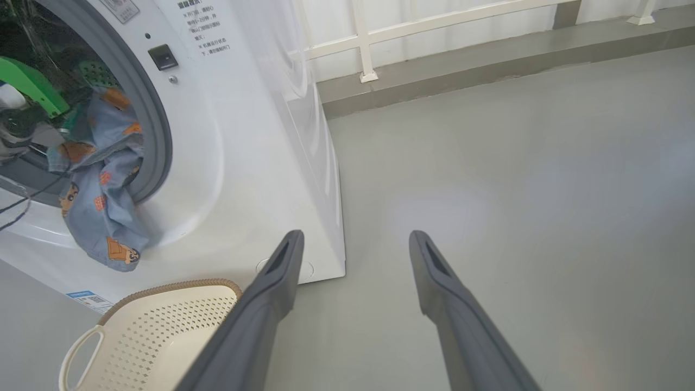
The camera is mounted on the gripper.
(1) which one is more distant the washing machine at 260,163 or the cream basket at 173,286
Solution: cream basket
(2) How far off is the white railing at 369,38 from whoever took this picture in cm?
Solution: 92.6
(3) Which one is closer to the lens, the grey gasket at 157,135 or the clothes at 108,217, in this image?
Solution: grey gasket
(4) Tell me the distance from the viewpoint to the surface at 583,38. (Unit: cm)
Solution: 96.7
